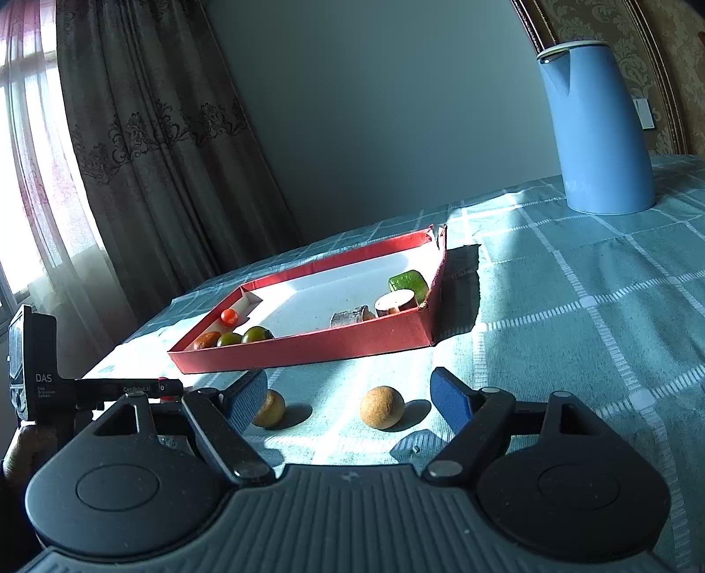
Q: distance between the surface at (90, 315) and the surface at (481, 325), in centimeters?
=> approximately 113.3 centimeters
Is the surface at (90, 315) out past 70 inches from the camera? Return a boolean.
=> false
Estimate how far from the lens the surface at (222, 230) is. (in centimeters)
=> approximately 122.1 centimeters
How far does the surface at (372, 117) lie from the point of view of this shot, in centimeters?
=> approximately 112.0 centimeters
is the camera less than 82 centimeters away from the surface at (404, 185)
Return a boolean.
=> false
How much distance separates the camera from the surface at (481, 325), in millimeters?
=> approximately 242 millimeters
